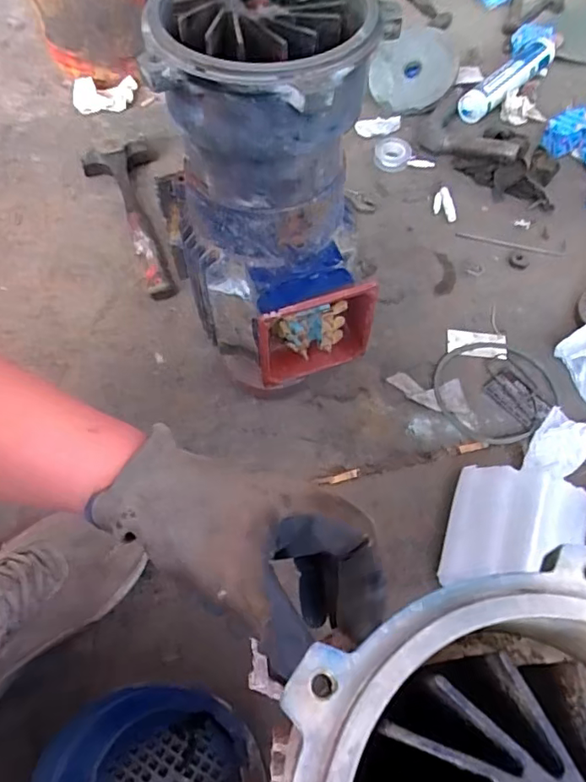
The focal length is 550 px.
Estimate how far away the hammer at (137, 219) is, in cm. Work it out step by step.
Edge pixels: (123, 144), (160, 299)
Real span parallel to the image plane ≈ 24.5 cm
Apparent span = sqrt((160 - 123)^2 + (299 - 144)^2) = 159 px
Distance = focal length * real span / apparent span = 550 * 24.5 / 159 = 84.7 cm
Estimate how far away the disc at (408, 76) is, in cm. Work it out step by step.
Edge pixels: (369, 70), (458, 70)
Real span parallel to the image plane ≈ 15.6 cm
Apparent span = 458 - 369 = 89 px
Distance = focal length * real span / apparent span = 550 * 15.6 / 89 = 96.4 cm
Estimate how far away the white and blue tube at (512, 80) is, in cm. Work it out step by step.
Edge pixels: (458, 115), (555, 46)
Real span parallel to the image plane ≈ 21.1 cm
Apparent span = sqrt((555 - 458)^2 + (115 - 46)^2) = 119 px
Distance = focal length * real span / apparent span = 550 * 21.1 / 119 = 97.5 cm
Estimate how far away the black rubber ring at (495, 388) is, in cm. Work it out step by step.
Edge pixels: (434, 393), (557, 394)
Real span parallel to the image plane ≈ 16.2 cm
Apparent span = sqrt((557 - 434)^2 + (394 - 393)^2) = 123 px
Distance = focal length * real span / apparent span = 550 * 16.2 / 123 = 72.4 cm
